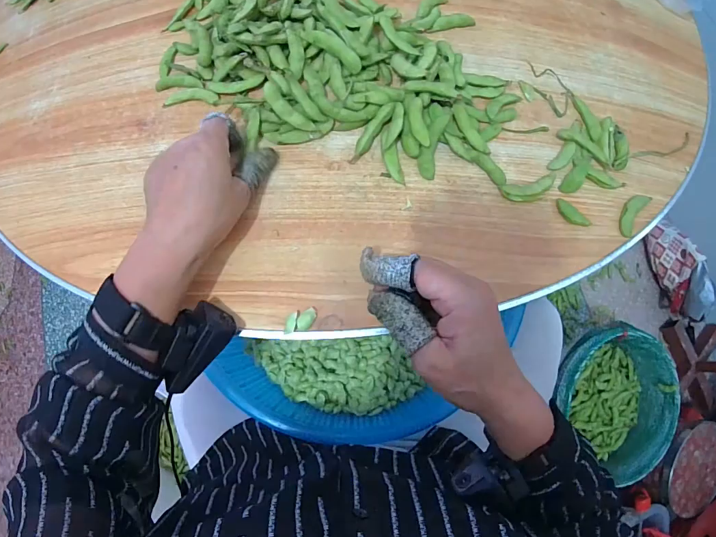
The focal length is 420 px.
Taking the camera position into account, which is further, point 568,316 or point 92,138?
point 568,316

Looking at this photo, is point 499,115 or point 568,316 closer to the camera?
point 499,115

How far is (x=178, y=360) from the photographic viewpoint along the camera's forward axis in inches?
10.27

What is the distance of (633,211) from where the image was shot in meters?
0.310

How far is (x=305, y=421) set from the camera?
0.433 metres

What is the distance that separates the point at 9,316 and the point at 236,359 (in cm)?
118.9

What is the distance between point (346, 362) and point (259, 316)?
8.06 inches

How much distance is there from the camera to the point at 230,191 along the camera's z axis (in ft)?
0.892

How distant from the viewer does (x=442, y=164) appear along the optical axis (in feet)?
1.067

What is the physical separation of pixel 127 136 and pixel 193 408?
13.59 inches

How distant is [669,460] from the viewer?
28.16 inches

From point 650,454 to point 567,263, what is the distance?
0.670m

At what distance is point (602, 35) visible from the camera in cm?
36.4

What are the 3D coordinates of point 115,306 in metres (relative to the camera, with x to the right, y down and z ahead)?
(-0.157, 0.022, 0.239)

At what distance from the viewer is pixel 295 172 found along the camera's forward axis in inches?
12.68

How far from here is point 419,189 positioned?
322mm

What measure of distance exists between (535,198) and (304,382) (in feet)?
1.072

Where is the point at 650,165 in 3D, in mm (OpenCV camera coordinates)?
(287, -105, 327)

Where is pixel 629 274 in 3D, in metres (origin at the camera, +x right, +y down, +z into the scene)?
(0.817, 0.001, 1.067)

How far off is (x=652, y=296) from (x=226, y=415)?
122.7cm
